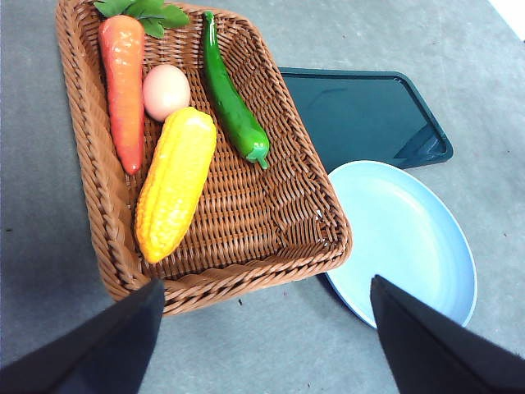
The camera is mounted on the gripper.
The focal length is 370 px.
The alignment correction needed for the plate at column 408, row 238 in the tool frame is 161 mm to the right and 124 mm down.
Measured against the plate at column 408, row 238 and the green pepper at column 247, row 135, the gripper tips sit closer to the green pepper.
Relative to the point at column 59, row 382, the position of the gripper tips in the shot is higher.
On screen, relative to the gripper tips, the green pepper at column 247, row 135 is higher.
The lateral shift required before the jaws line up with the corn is 74 mm to the left.
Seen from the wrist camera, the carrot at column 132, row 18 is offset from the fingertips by 122 mm to the left.
